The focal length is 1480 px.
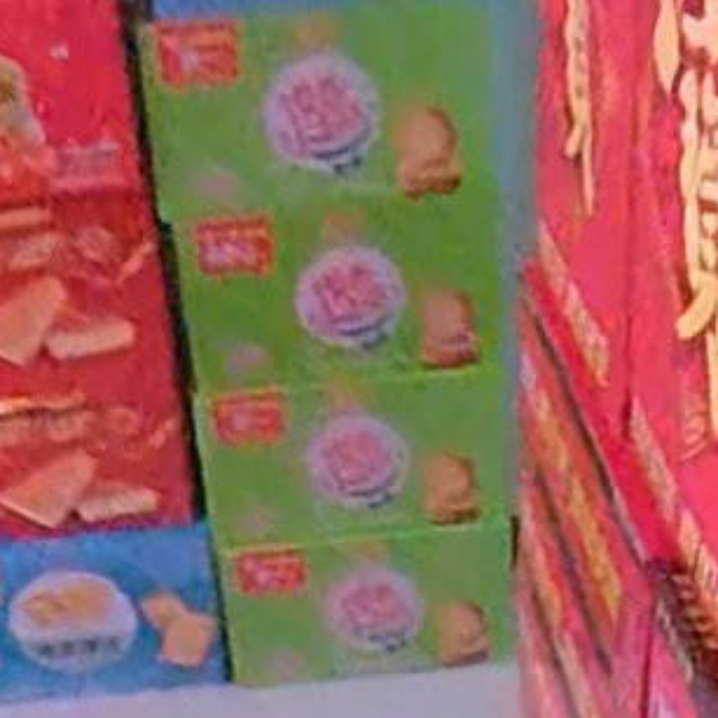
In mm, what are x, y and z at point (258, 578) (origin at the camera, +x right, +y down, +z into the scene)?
(-141, 308, 2064)

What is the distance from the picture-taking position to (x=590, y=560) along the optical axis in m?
0.88

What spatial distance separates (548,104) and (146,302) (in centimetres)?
108.4

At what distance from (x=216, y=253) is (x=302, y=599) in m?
0.51

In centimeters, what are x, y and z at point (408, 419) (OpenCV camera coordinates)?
(6.5, 8.1, 197.7)

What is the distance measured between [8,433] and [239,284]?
391mm

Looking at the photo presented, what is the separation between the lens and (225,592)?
2072 millimetres

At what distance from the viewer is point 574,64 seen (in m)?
0.89

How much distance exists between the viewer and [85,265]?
1918mm

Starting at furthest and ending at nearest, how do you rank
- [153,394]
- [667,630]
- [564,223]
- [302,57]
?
[153,394], [302,57], [564,223], [667,630]

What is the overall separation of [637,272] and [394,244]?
976mm

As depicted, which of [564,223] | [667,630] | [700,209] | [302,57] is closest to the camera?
[700,209]

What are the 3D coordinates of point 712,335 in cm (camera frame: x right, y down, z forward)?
(15.6, -1.0, 66.0)

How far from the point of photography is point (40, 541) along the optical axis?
6.782ft

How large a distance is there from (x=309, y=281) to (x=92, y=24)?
410mm

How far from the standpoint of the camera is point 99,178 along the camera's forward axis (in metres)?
1.84

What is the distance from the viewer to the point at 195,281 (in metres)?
1.95

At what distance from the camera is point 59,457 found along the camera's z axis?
202.9 cm

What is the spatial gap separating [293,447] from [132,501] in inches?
9.49

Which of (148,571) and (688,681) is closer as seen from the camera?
(688,681)

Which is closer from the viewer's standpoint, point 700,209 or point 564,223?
point 700,209

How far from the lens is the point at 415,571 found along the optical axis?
2.02 meters

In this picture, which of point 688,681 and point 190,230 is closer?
point 688,681
